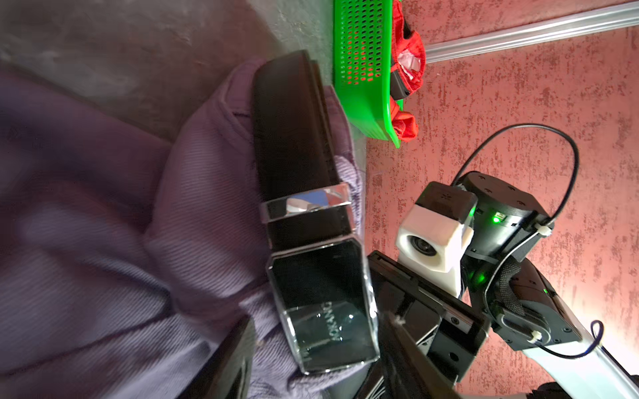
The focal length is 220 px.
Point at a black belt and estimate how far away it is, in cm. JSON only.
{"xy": [318, 266], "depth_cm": 9.2}
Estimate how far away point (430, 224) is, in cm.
14.9
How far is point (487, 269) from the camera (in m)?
0.24
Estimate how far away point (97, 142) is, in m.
0.10
